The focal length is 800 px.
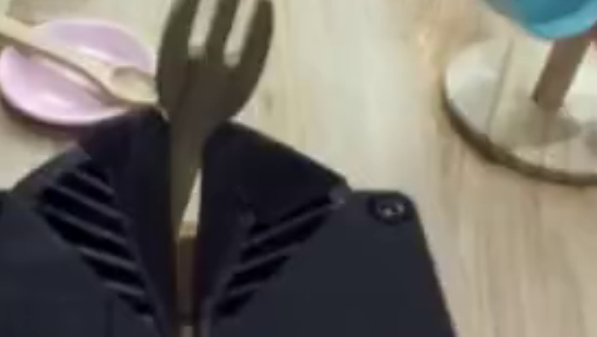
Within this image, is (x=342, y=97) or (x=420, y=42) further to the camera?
(x=420, y=42)

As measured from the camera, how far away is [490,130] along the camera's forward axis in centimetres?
40.0

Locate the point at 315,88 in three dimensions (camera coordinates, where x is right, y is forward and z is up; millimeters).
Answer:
(8, 414, 41)

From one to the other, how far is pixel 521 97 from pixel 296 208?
0.30m

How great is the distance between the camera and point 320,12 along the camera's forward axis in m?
0.46

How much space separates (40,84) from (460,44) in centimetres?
23.2

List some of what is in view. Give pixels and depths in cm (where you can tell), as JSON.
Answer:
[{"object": "pink plate", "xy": [62, 79], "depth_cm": 38.1}, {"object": "fork", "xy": [206, 60]}]

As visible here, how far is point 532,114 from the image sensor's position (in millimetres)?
412

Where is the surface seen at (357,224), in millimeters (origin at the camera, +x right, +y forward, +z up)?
(10, 143, -10)

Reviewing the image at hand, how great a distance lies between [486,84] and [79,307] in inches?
13.25

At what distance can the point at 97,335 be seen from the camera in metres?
0.12

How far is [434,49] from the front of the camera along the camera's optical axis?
1.491ft

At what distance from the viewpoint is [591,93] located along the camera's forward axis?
0.43m

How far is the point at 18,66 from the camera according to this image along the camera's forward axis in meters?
0.38

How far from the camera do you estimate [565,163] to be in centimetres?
39.1

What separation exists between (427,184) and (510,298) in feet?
0.21

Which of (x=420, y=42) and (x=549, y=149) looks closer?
(x=549, y=149)

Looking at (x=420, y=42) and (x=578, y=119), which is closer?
(x=578, y=119)
